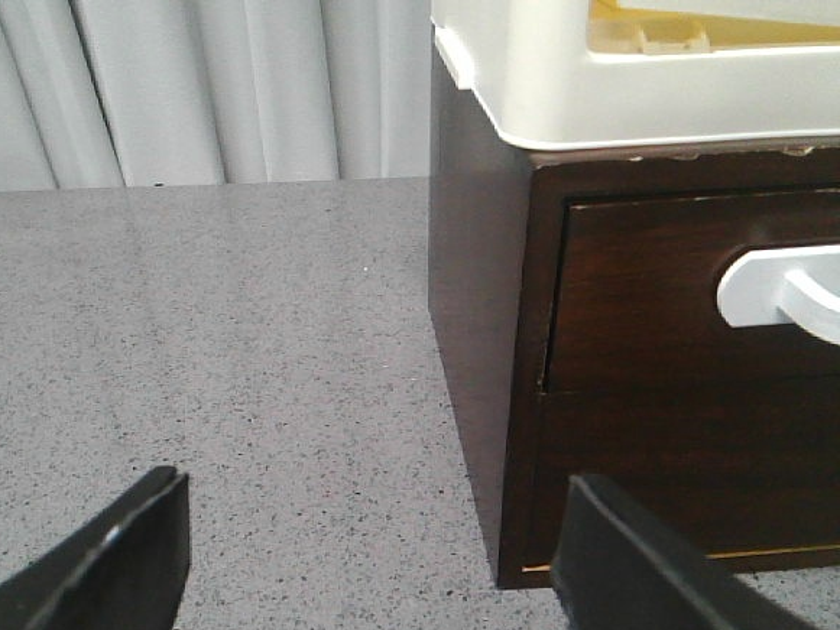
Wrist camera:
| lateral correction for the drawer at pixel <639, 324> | Right. |
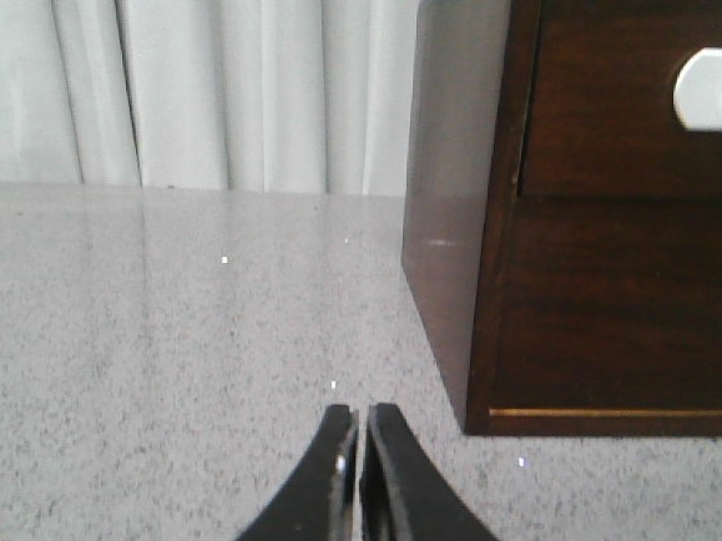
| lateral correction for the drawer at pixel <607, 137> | Right. |
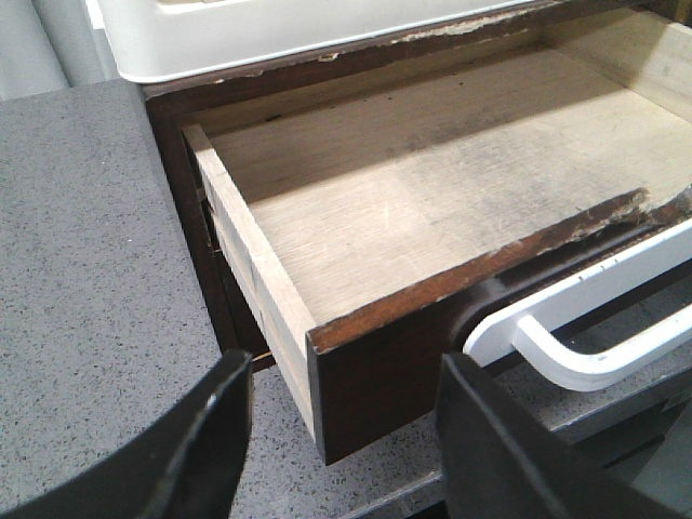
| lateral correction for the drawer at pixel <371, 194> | Right. |
